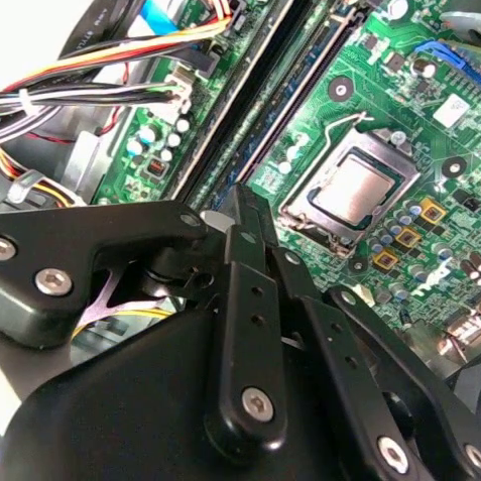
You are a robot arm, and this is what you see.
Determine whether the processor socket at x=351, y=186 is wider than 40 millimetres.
Yep
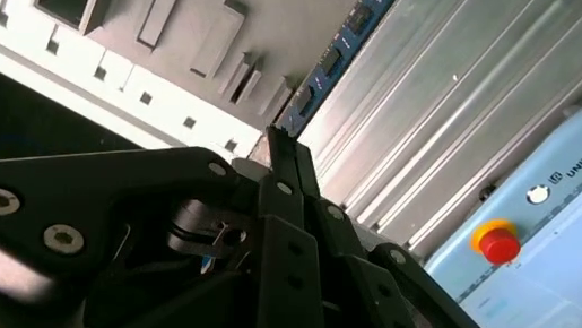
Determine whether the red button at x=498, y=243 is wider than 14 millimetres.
Yep
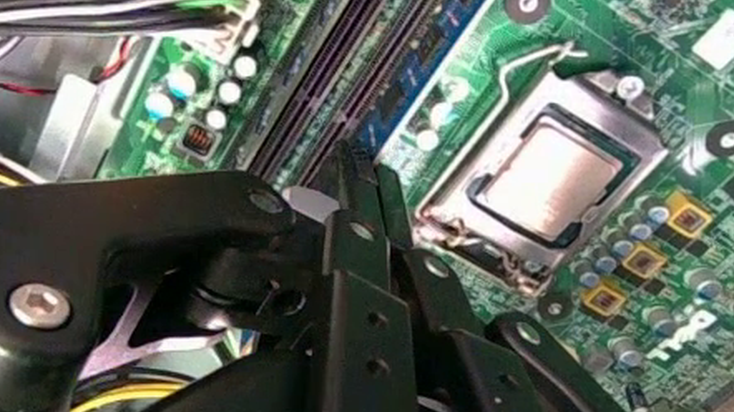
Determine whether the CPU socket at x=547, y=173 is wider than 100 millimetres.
Nope
